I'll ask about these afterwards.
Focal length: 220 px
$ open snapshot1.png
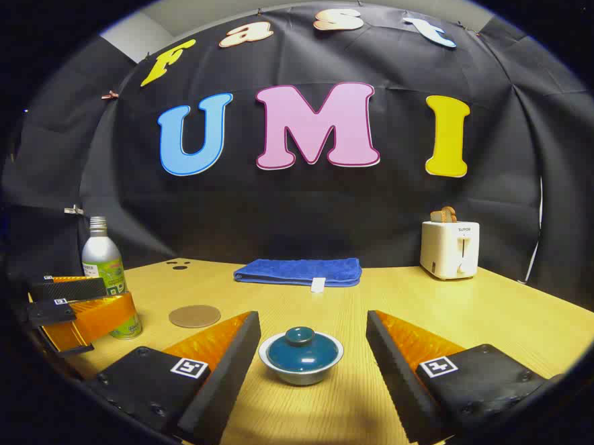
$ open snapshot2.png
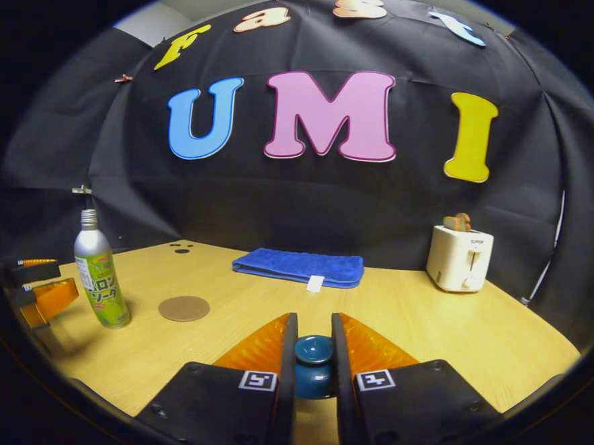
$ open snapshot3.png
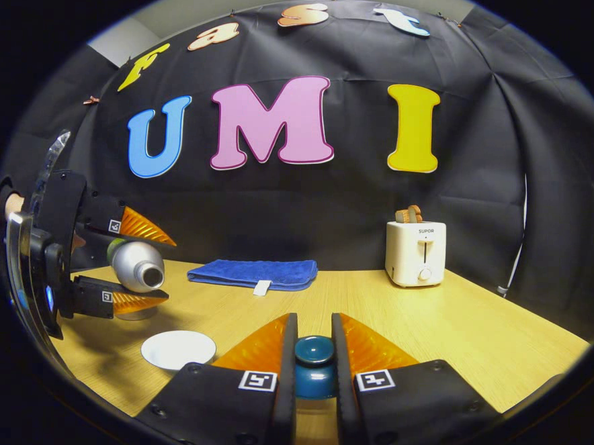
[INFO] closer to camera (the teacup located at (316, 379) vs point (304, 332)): the teacup located at (316, 379)
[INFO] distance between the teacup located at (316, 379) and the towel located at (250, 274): 549 mm
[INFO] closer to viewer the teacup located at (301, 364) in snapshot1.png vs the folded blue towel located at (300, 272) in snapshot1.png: the teacup
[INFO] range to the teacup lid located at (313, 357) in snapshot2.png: 92 mm
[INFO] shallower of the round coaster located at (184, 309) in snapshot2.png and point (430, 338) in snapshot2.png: point (430, 338) in snapshot2.png
